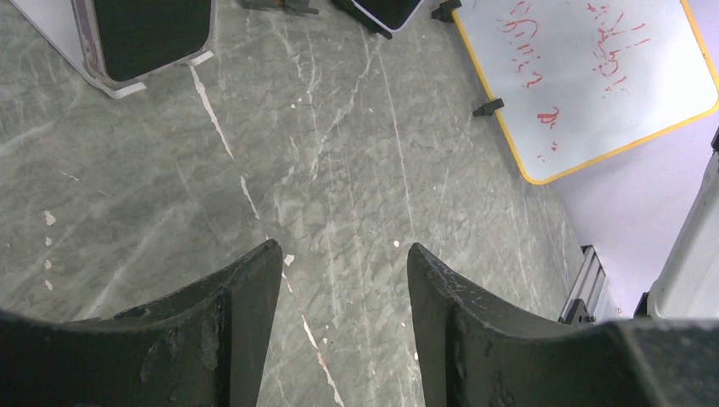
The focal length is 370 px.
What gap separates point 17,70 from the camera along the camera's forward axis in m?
0.174

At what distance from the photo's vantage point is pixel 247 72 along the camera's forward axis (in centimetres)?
26.6

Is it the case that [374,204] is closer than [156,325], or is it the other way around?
[156,325]

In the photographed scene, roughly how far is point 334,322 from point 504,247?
0.959 feet

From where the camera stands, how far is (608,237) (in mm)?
703

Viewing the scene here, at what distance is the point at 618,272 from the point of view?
712 mm

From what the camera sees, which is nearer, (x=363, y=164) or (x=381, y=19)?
(x=363, y=164)

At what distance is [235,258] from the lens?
0.729 ft

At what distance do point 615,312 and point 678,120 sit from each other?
40.0 cm

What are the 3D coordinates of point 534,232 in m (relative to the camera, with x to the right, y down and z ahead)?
(0.263, 0.040, 0.545)

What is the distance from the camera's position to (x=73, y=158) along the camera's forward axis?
0.589ft

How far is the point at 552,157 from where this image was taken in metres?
0.508

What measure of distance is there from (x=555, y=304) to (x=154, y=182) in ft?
1.761

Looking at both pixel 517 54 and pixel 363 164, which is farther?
pixel 517 54

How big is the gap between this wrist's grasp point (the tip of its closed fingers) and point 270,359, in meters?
0.113

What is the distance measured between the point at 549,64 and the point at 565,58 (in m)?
0.022

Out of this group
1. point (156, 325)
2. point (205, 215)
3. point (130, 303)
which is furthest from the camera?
point (205, 215)

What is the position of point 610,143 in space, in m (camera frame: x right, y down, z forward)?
(0.345, -0.085, 0.497)

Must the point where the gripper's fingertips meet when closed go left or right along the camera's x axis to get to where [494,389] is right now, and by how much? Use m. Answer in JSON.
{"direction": "right", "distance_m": 0.028}

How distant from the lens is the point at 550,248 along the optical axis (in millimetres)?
573

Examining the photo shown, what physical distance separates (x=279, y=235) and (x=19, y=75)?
0.510ft

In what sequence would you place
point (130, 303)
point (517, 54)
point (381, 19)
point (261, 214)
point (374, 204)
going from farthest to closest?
point (517, 54)
point (381, 19)
point (374, 204)
point (261, 214)
point (130, 303)

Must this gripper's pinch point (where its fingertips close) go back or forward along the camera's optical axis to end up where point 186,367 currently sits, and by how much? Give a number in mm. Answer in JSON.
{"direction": "back", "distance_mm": 81}

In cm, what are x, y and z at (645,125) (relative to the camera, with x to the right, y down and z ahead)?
(38.9, -10.9, 49.0)

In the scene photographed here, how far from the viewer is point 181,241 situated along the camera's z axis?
0.667 feet

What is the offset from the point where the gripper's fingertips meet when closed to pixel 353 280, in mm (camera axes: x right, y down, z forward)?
(3, 40, 132)

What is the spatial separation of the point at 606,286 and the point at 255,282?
0.807 m
